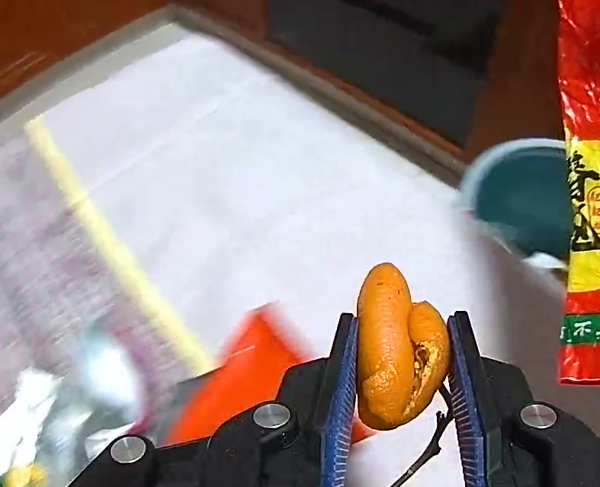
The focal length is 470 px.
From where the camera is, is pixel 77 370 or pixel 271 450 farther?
pixel 77 370

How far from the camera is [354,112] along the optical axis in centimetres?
111.9

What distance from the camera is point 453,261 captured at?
11.93 inches

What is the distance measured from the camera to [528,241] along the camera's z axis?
54.6 centimetres

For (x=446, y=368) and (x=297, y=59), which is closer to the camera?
(x=446, y=368)

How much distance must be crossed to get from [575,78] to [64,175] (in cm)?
38.4

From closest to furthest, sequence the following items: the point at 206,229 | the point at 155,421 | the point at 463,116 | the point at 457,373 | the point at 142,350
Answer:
1. the point at 457,373
2. the point at 155,421
3. the point at 142,350
4. the point at 206,229
5. the point at 463,116

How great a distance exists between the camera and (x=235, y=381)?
19.0cm

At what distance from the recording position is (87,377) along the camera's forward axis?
270mm

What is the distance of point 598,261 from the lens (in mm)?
154

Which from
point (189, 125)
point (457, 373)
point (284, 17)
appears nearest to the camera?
point (457, 373)

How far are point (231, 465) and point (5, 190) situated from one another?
15.87 inches

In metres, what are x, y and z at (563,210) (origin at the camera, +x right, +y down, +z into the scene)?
(0.310, -0.037, 0.494)

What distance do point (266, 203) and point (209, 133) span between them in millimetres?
95

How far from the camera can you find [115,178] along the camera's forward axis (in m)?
0.366

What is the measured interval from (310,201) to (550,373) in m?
0.202

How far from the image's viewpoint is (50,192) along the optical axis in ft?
1.188

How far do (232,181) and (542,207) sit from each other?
1.206 ft

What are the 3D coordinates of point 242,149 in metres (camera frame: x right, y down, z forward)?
(-0.048, -0.075, 0.375)

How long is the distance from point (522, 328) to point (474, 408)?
22.0 cm

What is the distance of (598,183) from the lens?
0.159 metres

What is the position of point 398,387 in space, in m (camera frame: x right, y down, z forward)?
(0.021, 0.033, 0.101)
